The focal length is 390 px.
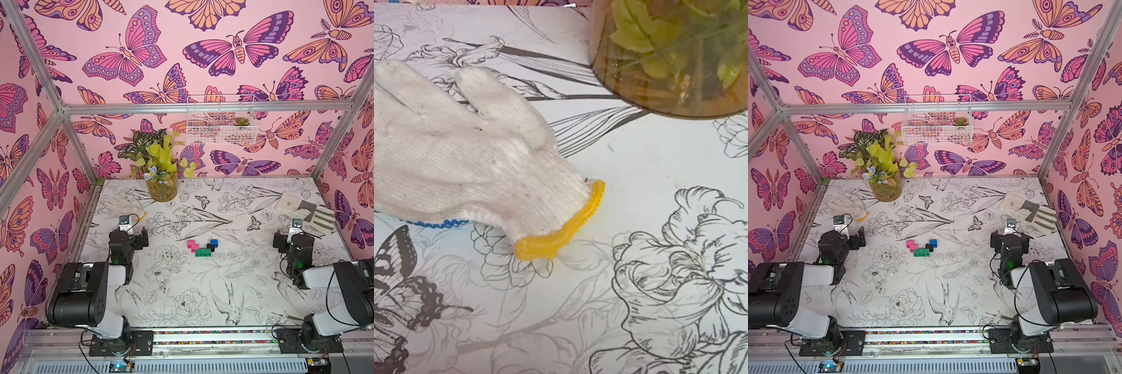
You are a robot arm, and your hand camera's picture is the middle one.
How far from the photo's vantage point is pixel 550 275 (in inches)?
7.96

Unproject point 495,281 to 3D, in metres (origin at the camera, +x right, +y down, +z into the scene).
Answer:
(-0.035, 0.045, 0.199)

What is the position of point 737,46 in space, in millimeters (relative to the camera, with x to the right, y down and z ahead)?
(110, -83, 254)

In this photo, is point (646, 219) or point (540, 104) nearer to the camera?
point (646, 219)

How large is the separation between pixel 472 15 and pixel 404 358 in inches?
12.15

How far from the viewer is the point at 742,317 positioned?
192mm

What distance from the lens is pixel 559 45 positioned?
0.345 metres

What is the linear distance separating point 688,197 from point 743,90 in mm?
93

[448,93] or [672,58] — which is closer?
[672,58]

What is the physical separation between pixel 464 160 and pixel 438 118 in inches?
2.10

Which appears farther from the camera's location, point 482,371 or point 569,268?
point 569,268

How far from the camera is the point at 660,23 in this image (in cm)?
24.5

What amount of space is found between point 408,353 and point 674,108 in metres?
0.219

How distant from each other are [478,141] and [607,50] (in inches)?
4.58

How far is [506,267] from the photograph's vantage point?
0.670 feet

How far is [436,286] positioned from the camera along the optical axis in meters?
0.195

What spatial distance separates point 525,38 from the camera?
1.155ft

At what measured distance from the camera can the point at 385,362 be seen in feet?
0.562

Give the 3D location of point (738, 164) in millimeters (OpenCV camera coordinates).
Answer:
(112, -14, 258)

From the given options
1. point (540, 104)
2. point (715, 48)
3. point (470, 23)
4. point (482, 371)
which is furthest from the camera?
point (470, 23)

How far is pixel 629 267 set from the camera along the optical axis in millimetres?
207

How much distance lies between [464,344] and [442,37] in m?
0.269

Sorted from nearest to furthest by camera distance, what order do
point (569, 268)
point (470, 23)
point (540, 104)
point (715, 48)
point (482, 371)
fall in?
point (482, 371), point (569, 268), point (715, 48), point (540, 104), point (470, 23)
